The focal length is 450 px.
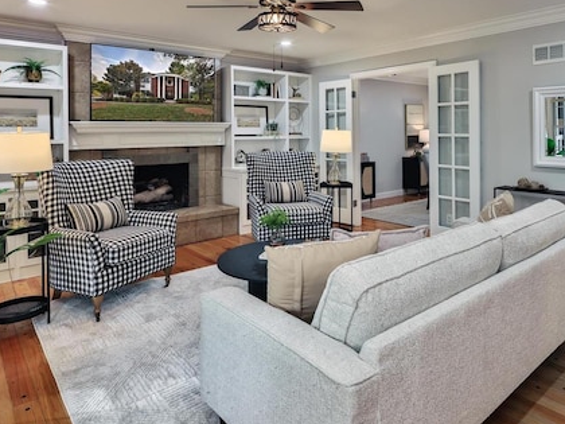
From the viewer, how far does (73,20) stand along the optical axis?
4.76 meters

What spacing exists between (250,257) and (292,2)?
190 centimetres

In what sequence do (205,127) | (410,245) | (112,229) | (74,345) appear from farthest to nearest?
(205,127) → (112,229) → (74,345) → (410,245)

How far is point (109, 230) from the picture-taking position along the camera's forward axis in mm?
3923

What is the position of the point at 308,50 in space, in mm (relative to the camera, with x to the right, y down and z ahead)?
(374, -2205, 6240)

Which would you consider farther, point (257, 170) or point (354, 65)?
point (354, 65)

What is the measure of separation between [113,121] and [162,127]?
0.57 meters

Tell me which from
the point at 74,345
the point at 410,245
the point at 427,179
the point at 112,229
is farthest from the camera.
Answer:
the point at 427,179

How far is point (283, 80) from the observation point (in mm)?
6784

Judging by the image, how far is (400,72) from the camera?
225 inches

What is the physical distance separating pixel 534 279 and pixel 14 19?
203 inches

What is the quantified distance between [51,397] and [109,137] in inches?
141

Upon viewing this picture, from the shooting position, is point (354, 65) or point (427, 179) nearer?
point (354, 65)

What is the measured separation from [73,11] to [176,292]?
2.77 meters

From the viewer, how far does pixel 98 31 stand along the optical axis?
5166mm

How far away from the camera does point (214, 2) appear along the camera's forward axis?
3981 millimetres

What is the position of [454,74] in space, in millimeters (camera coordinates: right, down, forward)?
(1922, -1531, 4954)

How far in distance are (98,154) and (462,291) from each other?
4.77 metres

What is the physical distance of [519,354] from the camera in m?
1.97

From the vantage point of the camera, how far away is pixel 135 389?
7.98 feet

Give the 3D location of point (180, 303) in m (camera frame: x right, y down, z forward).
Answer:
(-0.80, 0.73, 3.66)

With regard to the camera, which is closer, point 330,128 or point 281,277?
point 281,277

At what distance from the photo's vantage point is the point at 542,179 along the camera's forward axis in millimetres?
4255
